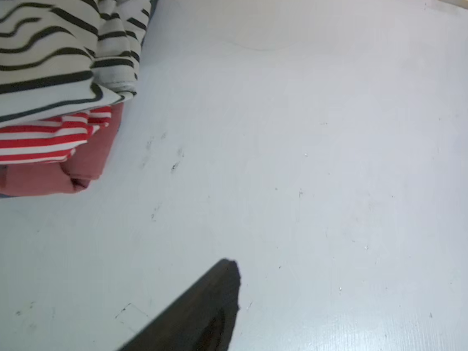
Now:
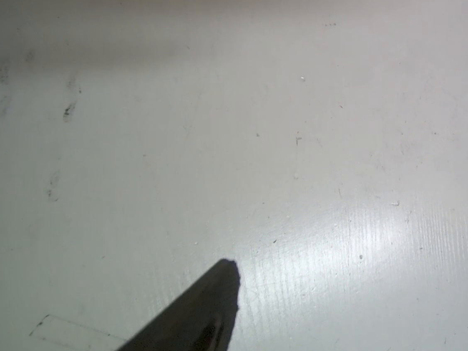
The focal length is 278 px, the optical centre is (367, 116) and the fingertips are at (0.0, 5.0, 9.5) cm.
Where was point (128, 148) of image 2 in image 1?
[201, 191]
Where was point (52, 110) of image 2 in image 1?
[166, 165]
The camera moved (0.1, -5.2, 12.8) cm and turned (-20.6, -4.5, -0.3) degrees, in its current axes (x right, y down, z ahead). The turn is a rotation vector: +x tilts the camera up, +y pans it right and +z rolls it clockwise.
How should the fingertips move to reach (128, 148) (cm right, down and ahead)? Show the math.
Match in image 1: (201, 191)
Lens distortion: small
Without the rotation = (201, 191) rotated by (20.6, 4.5, 0.3) degrees = (234, 87)
Disparity in x = 234 - 128 = 106 px
Pixels from centre = 234 - 367 = -133 px
Depth = (focal length × move right - pixels from centre × move ahead) / disparity = (278 × 0.1 - (-133) × 12.8) / 106 = (27.8 - (-1702.4)) / 106 = 1730.2 / 106 = 16.3 cm
Right of the camera = (x - centre x) × depth / focal length = (128 - 367) × 16.3 / 278 = -14.0 cm
Down from the camera = (y - centre y) × depth / focal length = (148 - 116) × 16.3 / 278 = 1.9 cm
From the fingertips = (right, down, depth) - fingertips = (-14.0, 1.9, 16.3) - (0.0, 5.0, 9.5) = (-14.0, -3.1, 6.8) cm
Is that point where the fingertips would close? no
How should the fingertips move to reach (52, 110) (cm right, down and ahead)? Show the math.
Match in image 1: (166, 165)
Lens distortion: small
Without the rotation = (166, 165) rotated by (20.6, 4.5, 0.3) degrees = (197, 63)
Disparity in x = 197 - 52 = 145 px
Pixels from centre = 197 - 367 = -170 px
Depth = (focal length × move right - pixels from centre × move ahead) / disparity = (278 × 0.1 - (-170) × 12.8) / 145 = (27.8 - (-2176)) / 145 = 2203.8 / 145 = 15.2 cm
Right of the camera = (x - centre x) × depth / focal length = (52 - 367) × 15.2 / 278 = -17.2 cm
Down from the camera = (y - centre y) × depth / focal length = (110 - 116) × 15.2 / 278 = -0.3 cm
From the fingertips = (right, down, depth) - fingertips = (-17.2, -0.3, 15.2) - (0.0, 5.0, 9.5) = (-17.2, -5.3, 5.7) cm
Is that point where the fingertips would close? no
